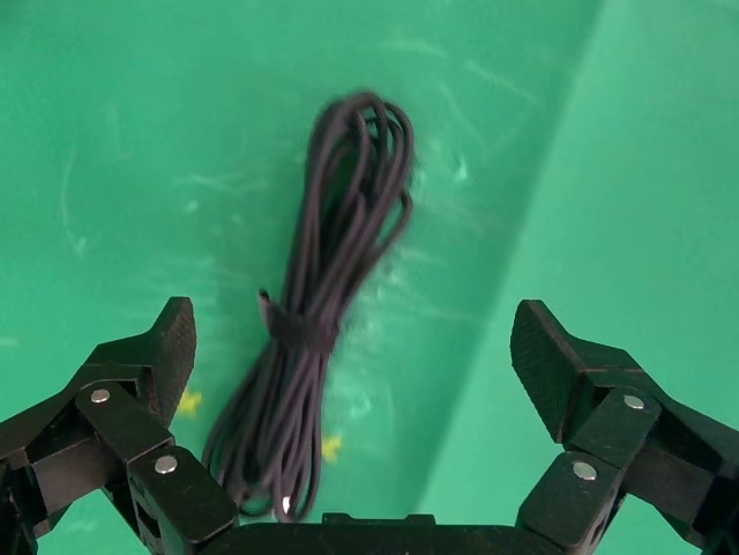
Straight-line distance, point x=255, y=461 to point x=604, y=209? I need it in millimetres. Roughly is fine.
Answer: Taking depth into account, point x=255, y=461 and point x=604, y=209 are 176 mm apart.
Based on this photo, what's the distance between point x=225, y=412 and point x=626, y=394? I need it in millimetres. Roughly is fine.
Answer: The direct distance between point x=225, y=412 and point x=626, y=394 works out to 151 mm.
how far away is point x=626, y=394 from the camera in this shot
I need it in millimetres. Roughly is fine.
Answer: In camera coordinates, point x=626, y=394 has a depth of 111 mm.
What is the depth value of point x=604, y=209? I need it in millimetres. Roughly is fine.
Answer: Along the camera's viewing axis, point x=604, y=209 is 214 mm out.
